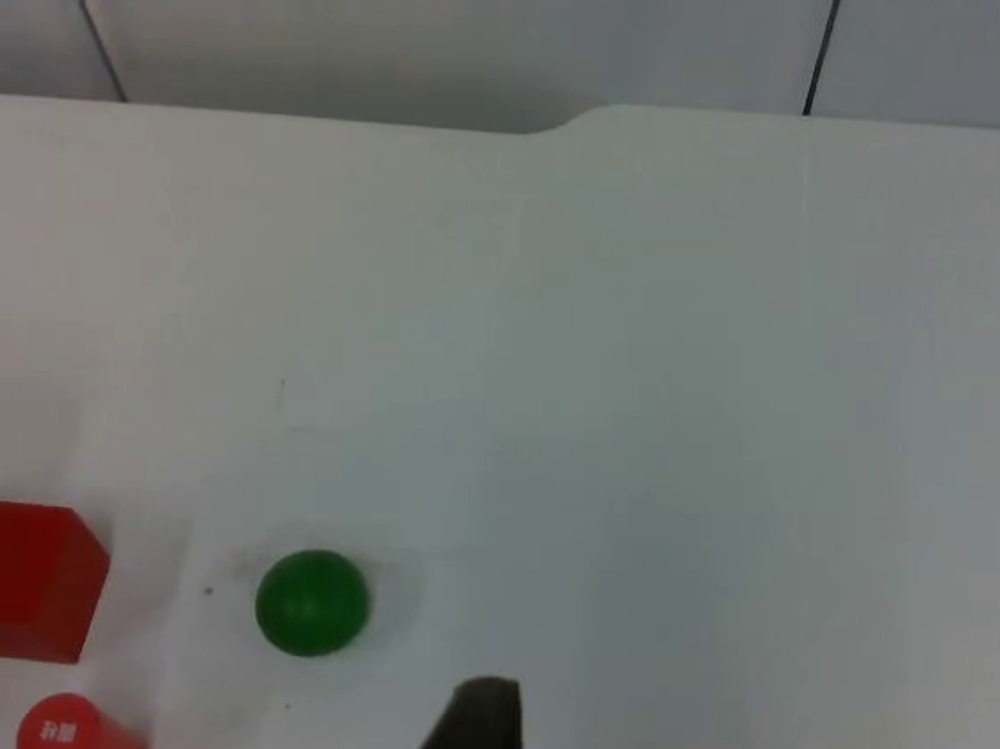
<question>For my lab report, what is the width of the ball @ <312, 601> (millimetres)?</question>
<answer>46 mm</answer>
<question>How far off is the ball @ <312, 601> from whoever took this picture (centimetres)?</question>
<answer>43.1 cm</answer>
